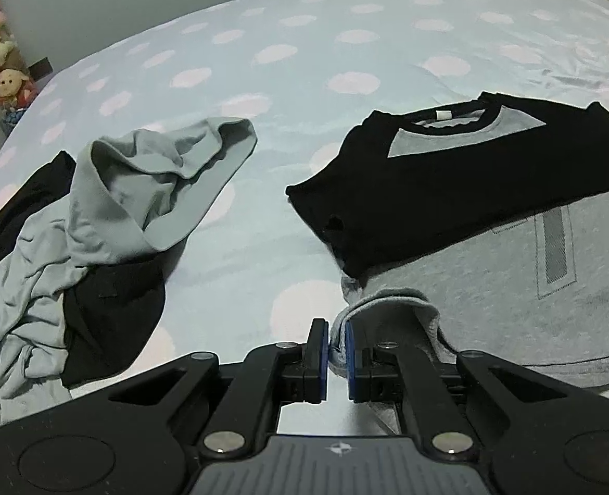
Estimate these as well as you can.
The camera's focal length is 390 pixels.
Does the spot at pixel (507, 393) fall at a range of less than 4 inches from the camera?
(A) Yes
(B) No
(A)
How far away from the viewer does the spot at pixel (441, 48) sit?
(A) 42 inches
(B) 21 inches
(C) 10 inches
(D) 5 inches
(B)
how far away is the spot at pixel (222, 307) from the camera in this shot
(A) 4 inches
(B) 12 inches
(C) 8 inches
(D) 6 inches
(B)
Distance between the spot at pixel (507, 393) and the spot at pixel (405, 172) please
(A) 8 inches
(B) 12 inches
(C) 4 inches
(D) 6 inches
(B)
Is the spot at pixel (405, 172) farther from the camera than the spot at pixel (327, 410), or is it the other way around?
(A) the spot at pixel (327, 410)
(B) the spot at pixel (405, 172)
(B)
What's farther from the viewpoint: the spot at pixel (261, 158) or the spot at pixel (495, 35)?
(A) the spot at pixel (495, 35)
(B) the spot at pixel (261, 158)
(A)
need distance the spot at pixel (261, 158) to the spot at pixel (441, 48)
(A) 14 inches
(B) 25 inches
(A)
